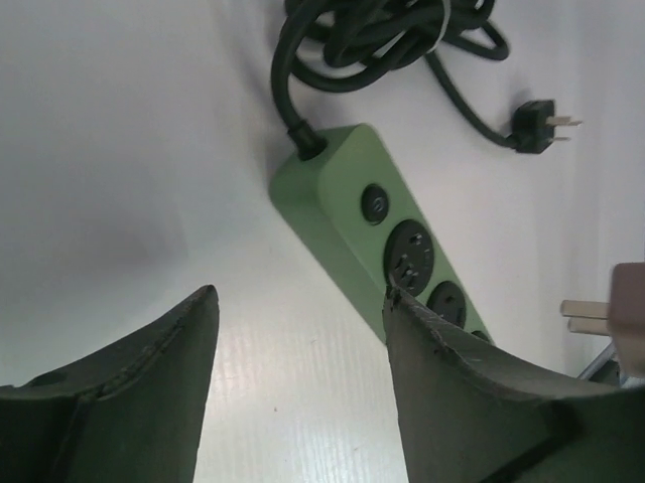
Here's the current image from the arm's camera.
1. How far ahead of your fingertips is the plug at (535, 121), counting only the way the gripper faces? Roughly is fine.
Around 18 cm forward.
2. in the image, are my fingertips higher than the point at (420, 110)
No.
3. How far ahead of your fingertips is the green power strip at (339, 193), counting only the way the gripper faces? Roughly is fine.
Around 4 cm forward.
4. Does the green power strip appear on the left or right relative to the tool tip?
I'm going with right.
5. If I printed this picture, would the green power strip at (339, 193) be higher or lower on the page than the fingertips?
The green power strip at (339, 193) is higher in the picture.
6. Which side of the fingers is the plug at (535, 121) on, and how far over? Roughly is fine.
Roughly 17 cm right for the plug at (535, 121).
